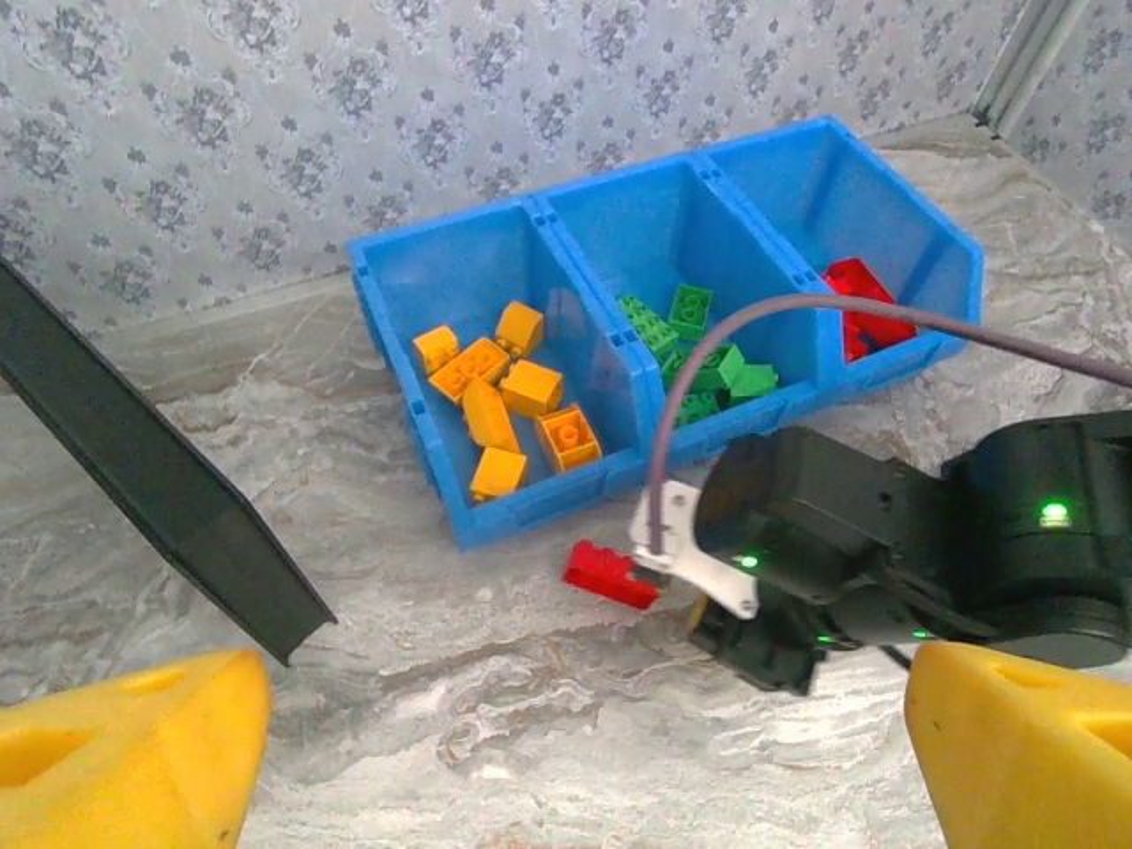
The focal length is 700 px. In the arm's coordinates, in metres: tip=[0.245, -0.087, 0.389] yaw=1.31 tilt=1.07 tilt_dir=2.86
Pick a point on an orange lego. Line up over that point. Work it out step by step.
Orange lego: pixel (568, 441)
Where the gripper would land: below the image
Error right in the image ≈ -0.001 m
Error up in the image ≈ 0.266 m
Image right, in the arm's axes = (cos(yaw), sin(yaw)) = (cos(1.31), sin(1.31)) = (0.258, 0.966)
Image up, in the arm's axes = (-sin(yaw), cos(yaw)) = (-0.966, 0.258)
Move = error right × image right + error up × image up = -0.001 × (0.258, 0.966) + 0.266 × (-0.966, 0.258) = (-0.257, 0.068) m
Target = tip + move = (0.245, -0.087) + (-0.257, 0.068) = (-0.012, -0.019) m
Distance to move = √((-0.257)² + 0.068²) = 0.266 m
Lined up already (within 0.02 m)? 0.266 ≥ 0.02, so no
